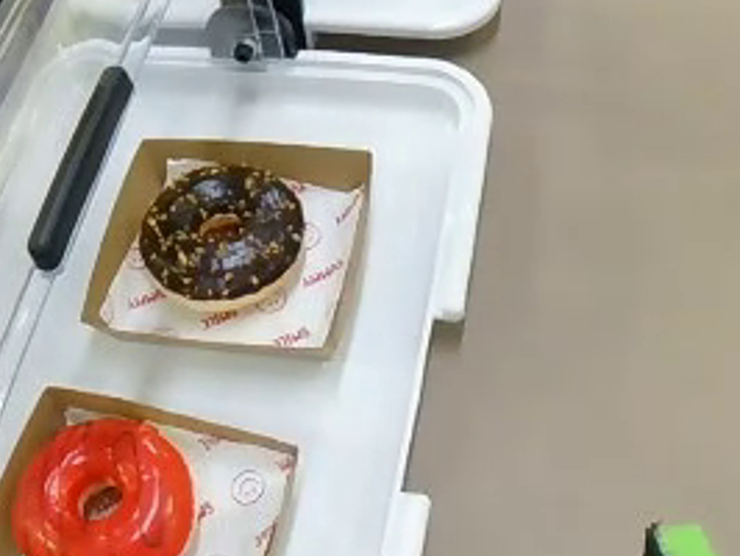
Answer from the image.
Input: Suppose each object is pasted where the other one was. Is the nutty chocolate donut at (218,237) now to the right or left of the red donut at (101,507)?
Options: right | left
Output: left
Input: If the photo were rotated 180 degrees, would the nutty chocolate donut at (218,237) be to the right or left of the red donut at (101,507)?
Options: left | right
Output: left
